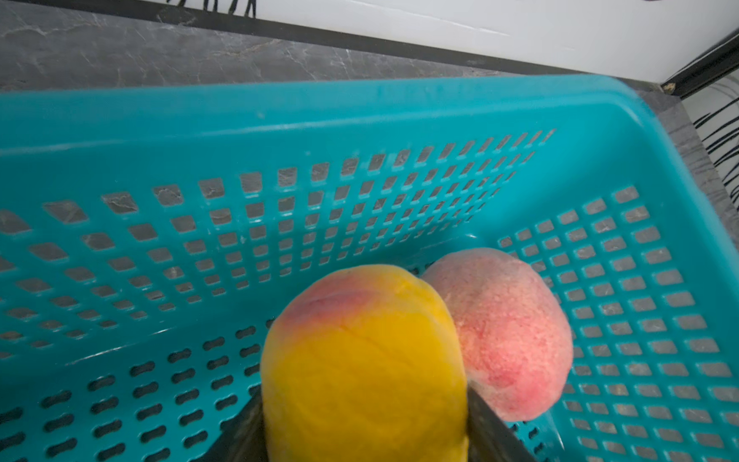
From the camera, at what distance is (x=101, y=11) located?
0.189 metres

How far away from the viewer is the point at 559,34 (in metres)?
0.332

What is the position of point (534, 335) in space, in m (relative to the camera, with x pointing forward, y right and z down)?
(0.119, 0.069, 0.042)

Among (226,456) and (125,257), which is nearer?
(226,456)

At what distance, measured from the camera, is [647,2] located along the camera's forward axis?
32.5 centimetres

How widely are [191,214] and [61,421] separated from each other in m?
0.112

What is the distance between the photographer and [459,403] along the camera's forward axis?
78 mm

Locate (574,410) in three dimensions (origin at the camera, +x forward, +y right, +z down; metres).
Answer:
(0.177, 0.129, 0.106)

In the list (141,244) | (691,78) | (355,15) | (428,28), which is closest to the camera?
(141,244)

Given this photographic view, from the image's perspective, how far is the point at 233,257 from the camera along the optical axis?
4.39 inches

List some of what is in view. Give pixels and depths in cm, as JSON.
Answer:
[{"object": "basket", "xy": [355, 103], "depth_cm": 8.3}, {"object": "pink peach", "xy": [517, 336], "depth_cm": 11.8}, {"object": "held yellow peach", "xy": [364, 357], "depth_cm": 7.3}]

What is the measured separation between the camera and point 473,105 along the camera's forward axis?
0.101m

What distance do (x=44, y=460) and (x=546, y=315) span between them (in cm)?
21.2

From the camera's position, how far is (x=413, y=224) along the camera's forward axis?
0.529 ft

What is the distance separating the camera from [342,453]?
6.7 centimetres

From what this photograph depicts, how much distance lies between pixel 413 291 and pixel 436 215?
3.22 inches

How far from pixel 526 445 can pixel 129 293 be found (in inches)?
9.03

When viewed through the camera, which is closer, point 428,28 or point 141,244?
point 141,244
